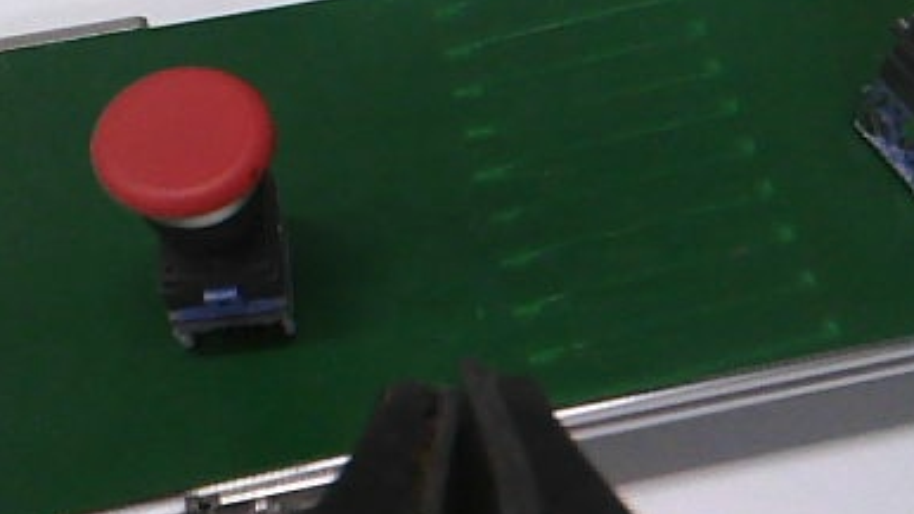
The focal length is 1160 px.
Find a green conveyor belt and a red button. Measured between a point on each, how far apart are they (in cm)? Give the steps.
Green conveyor belt: pixel (588, 174), depth ≈ 32.8 cm
Red button: pixel (183, 143), depth ≈ 25.2 cm
Gap in the image plane ≈ 9.7 cm
Depth gap = 32.8 − 25.2 = 7.6 cm
Total distance = √(gap in the image plane² + depth gap²) = √(9.7² + 7.6²) = 12.3 cm
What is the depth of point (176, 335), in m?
0.300
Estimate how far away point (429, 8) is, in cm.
35.8
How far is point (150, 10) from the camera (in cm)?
44.7
